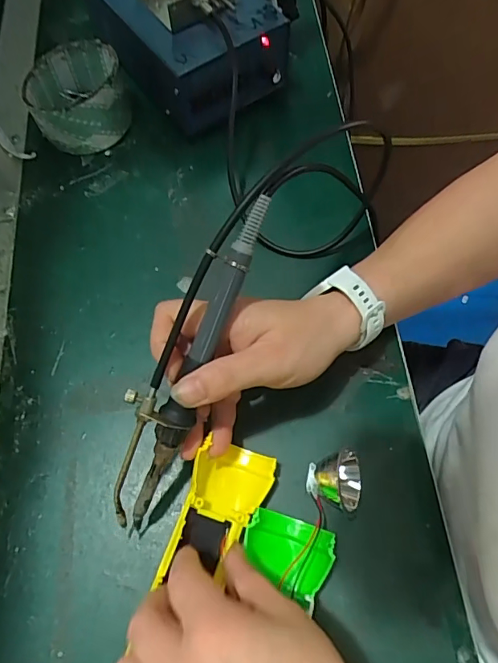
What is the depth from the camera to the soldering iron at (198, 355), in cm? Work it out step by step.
Edge pixels: (270, 200), (114, 506)
True size across the line of sight ≈ 19.6 cm
Apparent size = √((270 - 114)² + (506 - 200)²) = 343 px
Focal length ≈ 470 px
Depth = focal length · true size / apparent size = 470 · 19.6 / 343 = 26.9 cm
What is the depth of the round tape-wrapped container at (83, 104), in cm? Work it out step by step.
Edge pixels: (81, 39), (81, 156)
True size across the line of sight ≈ 10.7 cm
Apparent size = 156 - 39 = 117 px
Depth = focal length · true size / apparent size = 470 · 10.7 / 117 = 43.0 cm
